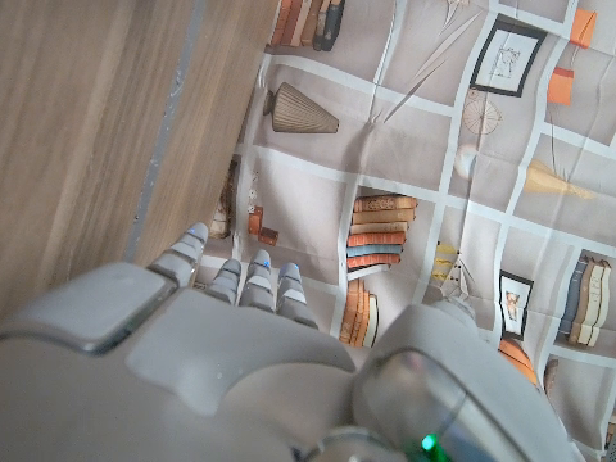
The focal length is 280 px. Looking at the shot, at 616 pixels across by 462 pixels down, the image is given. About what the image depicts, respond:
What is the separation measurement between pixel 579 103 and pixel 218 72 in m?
0.635

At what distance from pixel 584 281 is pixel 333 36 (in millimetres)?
634

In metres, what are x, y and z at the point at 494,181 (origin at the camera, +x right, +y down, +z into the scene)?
(0.328, -0.080, 0.533)

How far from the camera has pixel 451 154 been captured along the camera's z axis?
0.525m

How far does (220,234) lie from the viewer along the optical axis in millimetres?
502

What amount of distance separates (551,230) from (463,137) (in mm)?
237

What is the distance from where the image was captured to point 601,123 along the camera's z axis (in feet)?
1.843

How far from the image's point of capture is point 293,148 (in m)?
0.501

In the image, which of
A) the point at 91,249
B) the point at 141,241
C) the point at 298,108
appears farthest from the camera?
the point at 298,108

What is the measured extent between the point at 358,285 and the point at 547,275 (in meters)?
0.368

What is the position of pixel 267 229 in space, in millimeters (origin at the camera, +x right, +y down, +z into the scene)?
(-73, -3, 501)

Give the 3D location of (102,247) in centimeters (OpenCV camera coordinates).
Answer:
(-14.0, 1.0, 18.3)

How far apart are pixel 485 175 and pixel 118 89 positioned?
0.560 m

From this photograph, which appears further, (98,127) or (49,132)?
(98,127)

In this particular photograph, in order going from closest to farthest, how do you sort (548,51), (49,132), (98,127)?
(49,132) < (98,127) < (548,51)

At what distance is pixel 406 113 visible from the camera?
52.9 cm

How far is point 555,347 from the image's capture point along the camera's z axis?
1.927 feet

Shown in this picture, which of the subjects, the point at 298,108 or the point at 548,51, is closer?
the point at 298,108

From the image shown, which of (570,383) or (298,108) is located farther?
(570,383)

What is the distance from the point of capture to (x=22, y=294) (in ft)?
0.421

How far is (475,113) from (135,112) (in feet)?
1.827

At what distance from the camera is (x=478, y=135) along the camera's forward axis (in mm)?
533

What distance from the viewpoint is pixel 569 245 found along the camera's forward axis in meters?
0.576
